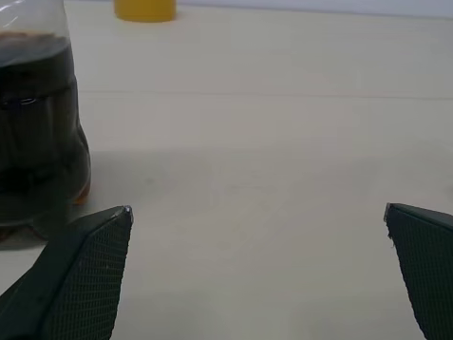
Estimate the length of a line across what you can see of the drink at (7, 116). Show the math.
Physical size: about 8.6 cm
Opposite edges: (6, 33), (9, 232)
Size in pixels = sqrt((9 - 6)^2 + (232 - 33)^2) = 199 px
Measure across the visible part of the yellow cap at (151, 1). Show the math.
Physical size: about 9.0 cm
Opposite edges: (114, 1), (176, 1)
Size in pixels = 176 - 114 = 62 px
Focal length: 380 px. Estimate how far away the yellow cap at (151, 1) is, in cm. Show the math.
Distance from the camera = focal length * physical size / size in pixels = 380 * 9.0 / 62 = 55.2 cm
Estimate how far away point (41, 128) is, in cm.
15.1
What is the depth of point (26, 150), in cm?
15.1
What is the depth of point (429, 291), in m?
0.082
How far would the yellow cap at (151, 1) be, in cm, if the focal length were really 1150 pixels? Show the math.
Distance from the camera = focal length * physical size / size in pixels = 1150 * 9.0 / 62 = 166.9 cm
